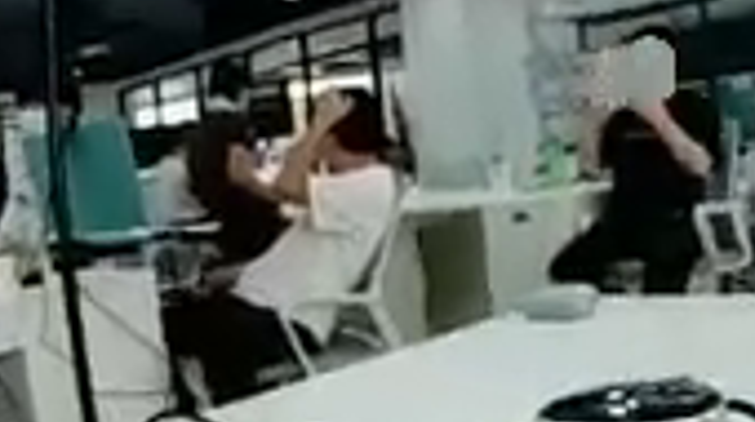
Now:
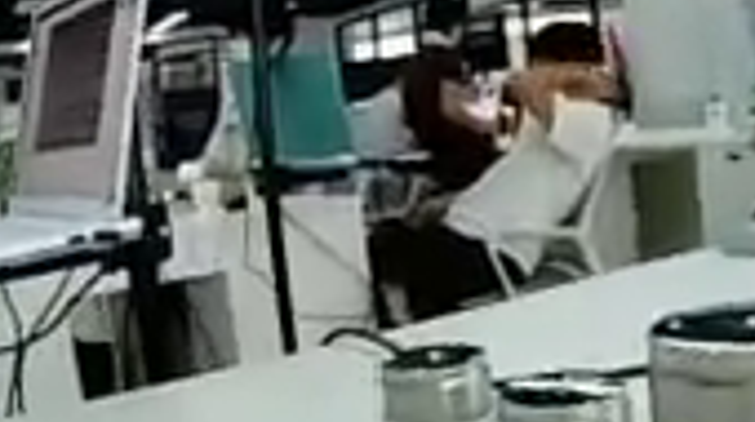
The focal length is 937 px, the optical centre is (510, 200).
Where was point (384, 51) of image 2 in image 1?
[166, 117]
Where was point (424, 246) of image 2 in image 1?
[214, 317]
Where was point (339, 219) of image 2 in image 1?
[133, 293]
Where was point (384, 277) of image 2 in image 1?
[179, 351]
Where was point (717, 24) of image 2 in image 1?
[499, 84]
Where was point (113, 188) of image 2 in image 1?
out of view
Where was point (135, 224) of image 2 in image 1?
out of view
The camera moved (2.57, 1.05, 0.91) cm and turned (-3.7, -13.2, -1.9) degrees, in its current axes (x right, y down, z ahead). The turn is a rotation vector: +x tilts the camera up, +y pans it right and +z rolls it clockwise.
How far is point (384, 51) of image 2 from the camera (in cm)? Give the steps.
Same point in image 1: (166, 117)
Lens distortion: too large to triangulate
Depth ≈ 583.4 cm
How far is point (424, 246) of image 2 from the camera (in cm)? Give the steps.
Same point in image 1: (214, 317)
Lens distortion: too large to triangulate
Depth ≈ 252.4 cm
